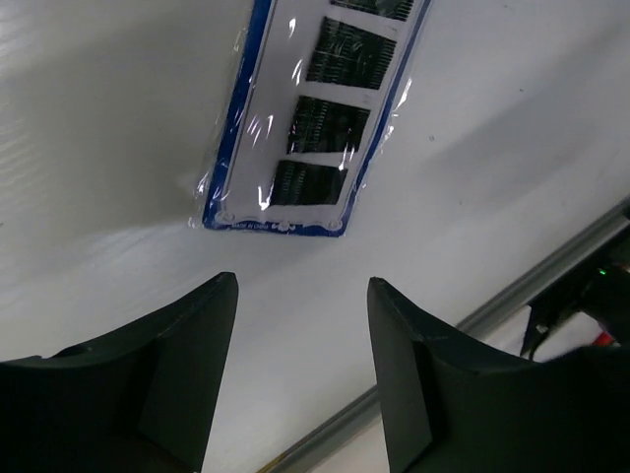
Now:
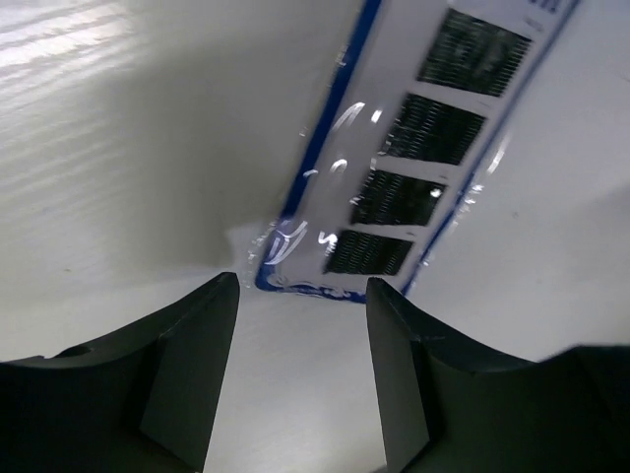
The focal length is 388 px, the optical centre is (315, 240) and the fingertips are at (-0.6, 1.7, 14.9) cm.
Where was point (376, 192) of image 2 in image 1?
[307, 119]
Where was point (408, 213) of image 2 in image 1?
[338, 139]
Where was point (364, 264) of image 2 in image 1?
[305, 194]
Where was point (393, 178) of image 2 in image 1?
[320, 105]
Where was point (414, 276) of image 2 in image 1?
[352, 203]
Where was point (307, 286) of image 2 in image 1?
[254, 221]
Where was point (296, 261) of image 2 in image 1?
[240, 196]
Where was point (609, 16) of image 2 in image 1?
out of view
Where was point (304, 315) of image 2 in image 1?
[251, 248]
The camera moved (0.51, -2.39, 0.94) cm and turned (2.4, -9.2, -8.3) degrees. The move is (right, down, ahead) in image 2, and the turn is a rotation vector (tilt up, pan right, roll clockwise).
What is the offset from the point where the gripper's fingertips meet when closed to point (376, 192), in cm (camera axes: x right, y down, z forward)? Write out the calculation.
Same point in image 1: (307, 119)
Lens distortion: small
With the camera's turn undone = (307, 119) rotated by (-2.4, 9.2, 8.3) degrees = (386, 140)
Parallax in y = 140 − 192 = -52 px
Pixels from centre = 140 − 240 = -100 px
Depth = (focal length × move down − pixels from centre × move ahead) / parallax = (388 × (-2.39) − (-100) × 0.94) / (-52) = (-927.32 − (-94)) / (-52) = -833.32 / (-52) = 16.0 cm
Right of the camera = (x − centre x) × depth / focal length = (376 − 315) × 16.0 / 388 = 2.5 cm
Down from the camera = (y − centre y) × depth / focal length = (192 − 240) × 16.0 / 388 = -2.0 cm
Offset = (right, down, depth) − fingertips = (2.5, -2.0, 16.0) − (-0.6, 1.7, 14.9) = (3.1, -3.7, 1.1) cm
Would closing now pinch that exact spot? no
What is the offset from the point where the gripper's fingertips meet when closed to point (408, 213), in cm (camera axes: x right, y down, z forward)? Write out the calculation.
Same point in image 1: (338, 139)
Lens distortion: small
With the camera's turn undone = (338, 139) rotated by (-2.4, 9.2, 8.3) degrees = (414, 163)
Parallax in y = 163 − 213 = -50 px
Pixels from centre = 163 − 240 = -77 px
Depth = (focal length × move down − pixels from centre × move ahead) / parallax = (388 × (-2.39) − (-77) × 0.94) / (-50) = (-927.32 − (-72.38)) / (-50) = -854.94 / (-50) = 17.1 cm
Right of the camera = (x − centre x) × depth / focal length = (408 − 315) × 17.1 / 388 = 4.1 cm
Down from the camera = (y − centre y) × depth / focal length = (213 − 240) × 17.1 / 388 = -1.2 cm
Offset = (right, down, depth) − fingertips = (4.1, -1.2, 17.1) − (-0.6, 1.7, 14.9) = (4.7, -2.9, 2.2) cm
Would closing now pinch that exact spot? no
